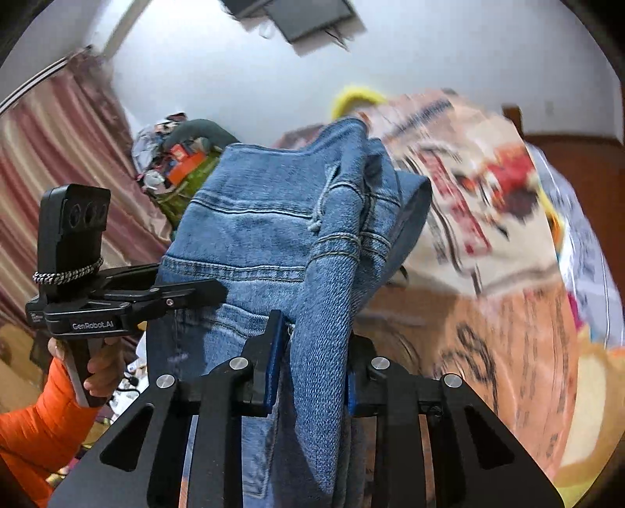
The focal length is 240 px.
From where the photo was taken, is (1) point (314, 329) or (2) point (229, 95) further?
(2) point (229, 95)

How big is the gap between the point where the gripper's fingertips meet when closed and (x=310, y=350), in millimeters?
40

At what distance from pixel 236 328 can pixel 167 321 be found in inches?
2.39

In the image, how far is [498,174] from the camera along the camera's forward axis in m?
0.272

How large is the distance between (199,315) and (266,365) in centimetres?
10.0

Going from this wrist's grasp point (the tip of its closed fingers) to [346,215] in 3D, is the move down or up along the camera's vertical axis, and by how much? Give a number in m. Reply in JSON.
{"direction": "up", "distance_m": 0.057}

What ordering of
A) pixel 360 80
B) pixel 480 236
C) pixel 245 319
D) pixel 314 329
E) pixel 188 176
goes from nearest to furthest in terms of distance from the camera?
pixel 314 329 → pixel 245 319 → pixel 480 236 → pixel 360 80 → pixel 188 176

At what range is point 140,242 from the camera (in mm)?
1489

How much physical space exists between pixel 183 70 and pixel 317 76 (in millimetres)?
969

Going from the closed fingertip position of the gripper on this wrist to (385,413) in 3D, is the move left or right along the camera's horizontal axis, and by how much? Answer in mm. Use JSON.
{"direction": "right", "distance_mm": 22}

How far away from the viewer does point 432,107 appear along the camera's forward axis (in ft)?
1.346

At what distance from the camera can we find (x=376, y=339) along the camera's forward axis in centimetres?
26.4

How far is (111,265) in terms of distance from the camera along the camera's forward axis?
1.287 meters

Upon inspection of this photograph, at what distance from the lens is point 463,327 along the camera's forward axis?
0.222 meters

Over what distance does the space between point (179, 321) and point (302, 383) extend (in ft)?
0.389

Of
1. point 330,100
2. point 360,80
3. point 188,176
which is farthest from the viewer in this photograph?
point 188,176

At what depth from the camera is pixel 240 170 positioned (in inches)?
7.38

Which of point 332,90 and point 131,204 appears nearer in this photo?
point 332,90

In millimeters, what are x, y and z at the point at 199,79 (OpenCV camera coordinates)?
(-725, -1236, 1204)

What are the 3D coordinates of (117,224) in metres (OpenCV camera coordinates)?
(-1.371, -0.257, 1.367)

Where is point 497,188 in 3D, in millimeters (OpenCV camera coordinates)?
(300, -110, 277)

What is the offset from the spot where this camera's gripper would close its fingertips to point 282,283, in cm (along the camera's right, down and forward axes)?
(-1.5, -2.2, 1.4)

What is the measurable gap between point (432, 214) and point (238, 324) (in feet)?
0.884

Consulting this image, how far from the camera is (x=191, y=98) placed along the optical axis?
4.382 ft

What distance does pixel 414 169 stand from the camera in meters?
0.340

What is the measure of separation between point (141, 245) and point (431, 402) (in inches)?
75.23

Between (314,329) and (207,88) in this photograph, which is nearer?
(314,329)
